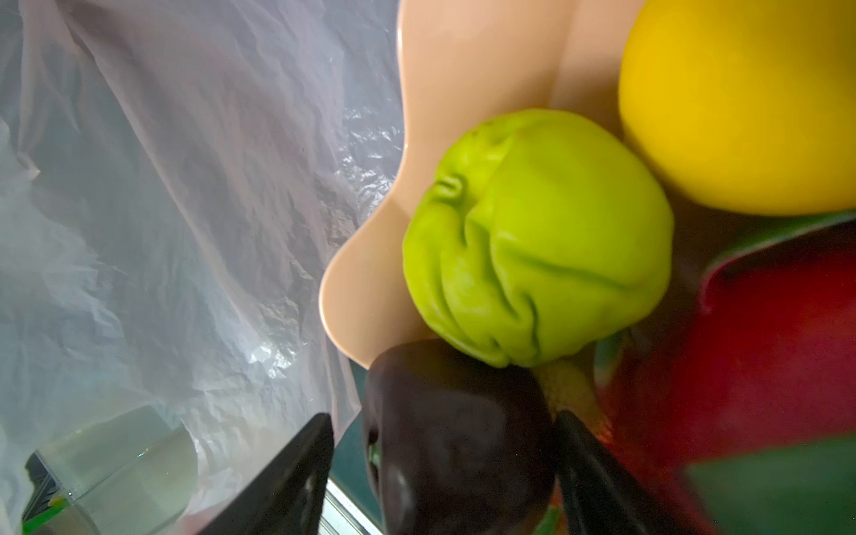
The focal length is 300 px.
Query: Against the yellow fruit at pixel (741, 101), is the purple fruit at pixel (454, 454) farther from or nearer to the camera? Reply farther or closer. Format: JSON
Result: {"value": "farther"}
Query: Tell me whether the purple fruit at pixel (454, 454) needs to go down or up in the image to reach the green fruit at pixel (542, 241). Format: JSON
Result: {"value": "up"}
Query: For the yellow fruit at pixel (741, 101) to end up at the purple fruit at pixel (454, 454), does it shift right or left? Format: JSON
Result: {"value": "left"}
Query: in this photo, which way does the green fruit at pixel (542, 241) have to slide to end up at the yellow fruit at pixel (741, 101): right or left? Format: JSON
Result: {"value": "right"}
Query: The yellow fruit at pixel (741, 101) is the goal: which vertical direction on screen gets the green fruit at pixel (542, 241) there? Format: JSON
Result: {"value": "up"}
